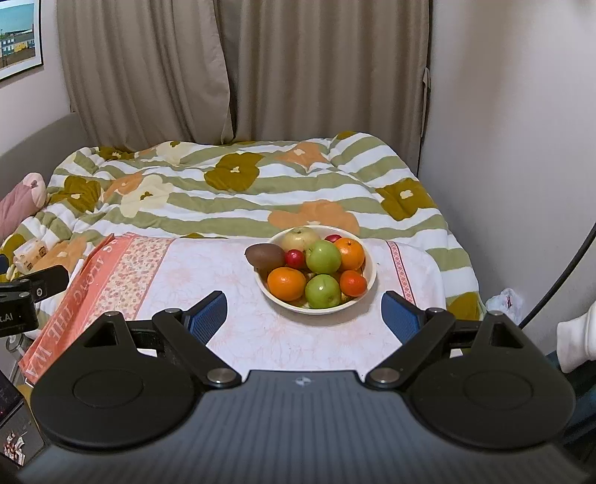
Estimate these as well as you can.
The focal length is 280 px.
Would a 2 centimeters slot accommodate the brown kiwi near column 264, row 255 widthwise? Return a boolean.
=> False
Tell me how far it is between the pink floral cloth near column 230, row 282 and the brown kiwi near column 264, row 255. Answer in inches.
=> Just about 3.5 inches.
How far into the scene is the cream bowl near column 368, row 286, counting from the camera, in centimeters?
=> It's 41.0 centimeters away.
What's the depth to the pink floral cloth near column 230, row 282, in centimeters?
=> Roughly 46.0 centimeters from the viewpoint.
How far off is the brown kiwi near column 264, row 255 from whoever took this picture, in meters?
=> About 0.424 meters.
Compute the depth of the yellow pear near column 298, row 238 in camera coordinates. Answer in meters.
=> Around 0.450 meters.
